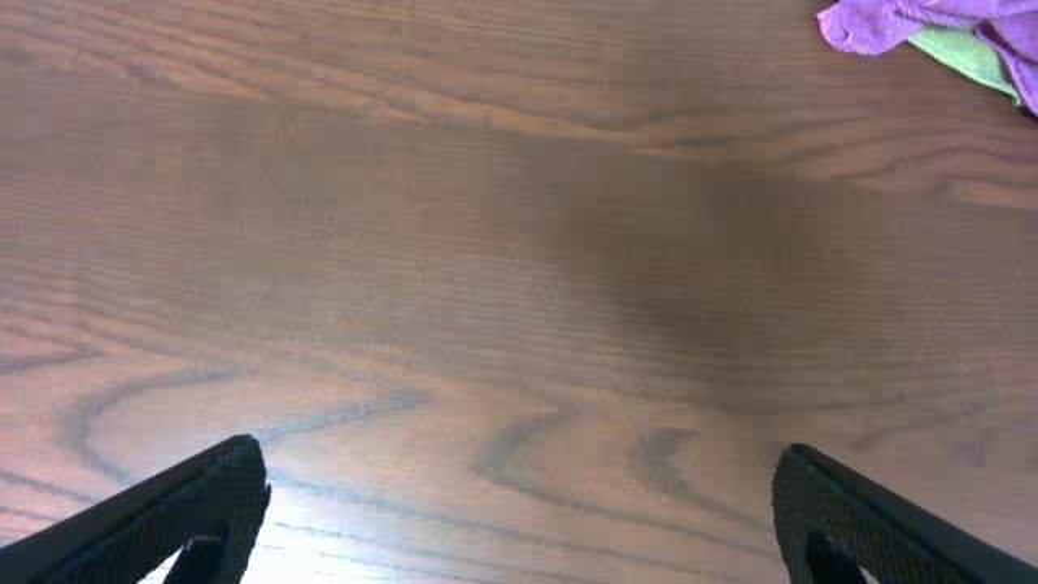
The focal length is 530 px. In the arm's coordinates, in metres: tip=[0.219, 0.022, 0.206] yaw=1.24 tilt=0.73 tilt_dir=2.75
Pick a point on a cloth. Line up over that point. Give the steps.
Cloth: at (866, 25)
Spot straight below the gripper: (492, 460)
Error right in the picture ≈ 0.264 m
Error up in the picture ≈ 0.302 m
Picture right, in the arm's axes = (cos(yaw), sin(yaw)) = (cos(1.24), sin(1.24)) = (0.325, 0.946)
Picture up, in the arm's axes = (-sin(yaw), cos(yaw)) = (-0.946, 0.325)
Move = error right × picture right + error up × picture up = 0.264 × (0.325, 0.946) + 0.302 × (-0.946, 0.325) = (-0.200, 0.348) m
Target = tip + move = (0.219, 0.022) + (-0.200, 0.348) = (0.019, 0.370) m
Length of the move = √((-0.200)² + 0.348²) = 0.401 m
Lined up before the move (within 0.02 m)? 0.401 ≥ 0.02, so no
